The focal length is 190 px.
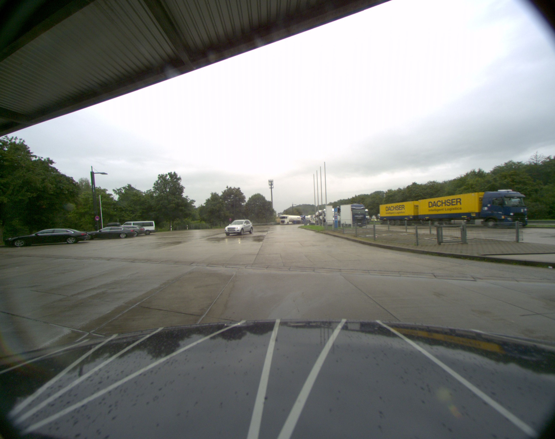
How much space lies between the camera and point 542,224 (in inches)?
812

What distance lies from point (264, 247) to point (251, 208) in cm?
5477

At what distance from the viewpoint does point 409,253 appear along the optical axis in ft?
27.2

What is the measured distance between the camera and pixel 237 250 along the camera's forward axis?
10.9 meters

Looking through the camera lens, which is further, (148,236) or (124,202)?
(124,202)

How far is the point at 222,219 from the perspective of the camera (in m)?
54.9

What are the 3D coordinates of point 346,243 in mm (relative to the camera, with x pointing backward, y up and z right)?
(-12743, -1421, 4431)

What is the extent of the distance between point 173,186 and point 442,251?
153ft

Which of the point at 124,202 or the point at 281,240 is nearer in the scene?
the point at 281,240

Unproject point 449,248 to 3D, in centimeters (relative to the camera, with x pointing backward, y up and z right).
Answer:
(-833, -116, 730)

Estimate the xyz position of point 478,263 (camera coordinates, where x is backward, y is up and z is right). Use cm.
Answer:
(-634, -134, 652)

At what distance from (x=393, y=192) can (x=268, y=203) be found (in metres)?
37.7

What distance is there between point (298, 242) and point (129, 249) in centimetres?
1119

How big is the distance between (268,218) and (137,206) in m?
39.0

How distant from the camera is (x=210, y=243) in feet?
48.1

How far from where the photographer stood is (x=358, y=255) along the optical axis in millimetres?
8538

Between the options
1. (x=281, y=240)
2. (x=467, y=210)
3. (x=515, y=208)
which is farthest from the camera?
(x=467, y=210)

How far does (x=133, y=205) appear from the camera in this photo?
39770mm

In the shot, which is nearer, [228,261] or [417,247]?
[228,261]

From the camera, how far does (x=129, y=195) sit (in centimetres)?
3847

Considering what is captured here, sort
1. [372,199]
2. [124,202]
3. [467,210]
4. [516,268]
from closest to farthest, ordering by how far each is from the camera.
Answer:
[516,268]
[467,210]
[124,202]
[372,199]

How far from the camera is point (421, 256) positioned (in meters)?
7.84

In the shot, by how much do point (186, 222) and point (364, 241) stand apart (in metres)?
58.4
